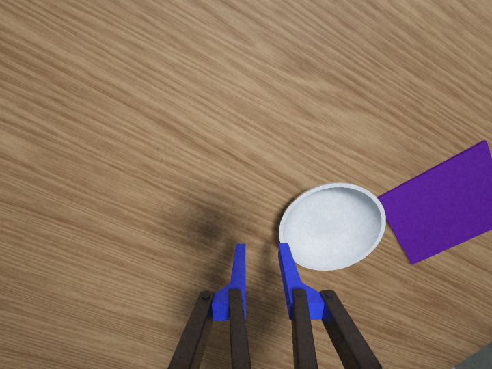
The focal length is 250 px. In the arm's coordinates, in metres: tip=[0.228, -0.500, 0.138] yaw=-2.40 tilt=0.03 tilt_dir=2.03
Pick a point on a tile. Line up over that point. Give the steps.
Tile: pixel (443, 204)
Going straight down, the gripper lands at: (259, 215)
Error right in the picture ≈ 0.150 m
Error up in the picture ≈ 0.012 m
Picture right, in the arm's axes = (cos(yaw), sin(yaw)) = (cos(-2.40), sin(-2.40)) = (-0.737, -0.675)
Picture up, in the arm's axes = (-sin(yaw), cos(yaw)) = (0.675, -0.737)
Move = error right × picture right + error up × picture up = 0.150 × (-0.737, -0.675) + 0.012 × (0.675, -0.737) = (-0.102, -0.110) m
Goal = tip + move = (0.228, -0.500) + (-0.102, -0.110) = (0.126, -0.610) m
Length of the move = √((-0.102)² + (-0.110)²) = 0.150 m
Lined up before moving (within 0.02 m)? 0.150 ≥ 0.02, so no
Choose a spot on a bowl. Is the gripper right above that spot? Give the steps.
Bowl: pixel (333, 225)
Going straight down, the gripper lands at: (259, 215)
Error right in the picture ≈ 0.063 m
Error up in the picture ≈ -0.008 m
Picture right, in the arm's axes = (cos(yaw), sin(yaw)) = (cos(-2.40), sin(-2.40)) = (-0.737, -0.675)
Picture up, in the arm's axes = (-sin(yaw), cos(yaw)) = (0.675, -0.737)
Move = error right × picture right + error up × picture up = 0.063 × (-0.737, -0.675) + (-0.008) × (0.675, -0.737) = (-0.052, -0.037) m
Goal = tip + move = (0.228, -0.500) + (-0.052, -0.037) = (0.176, -0.537) m
Length of the move = √((-0.052)² + (-0.037)²) = 0.064 m
Lined up (within 0.02 m)? 0.064 ≥ 0.02, so no
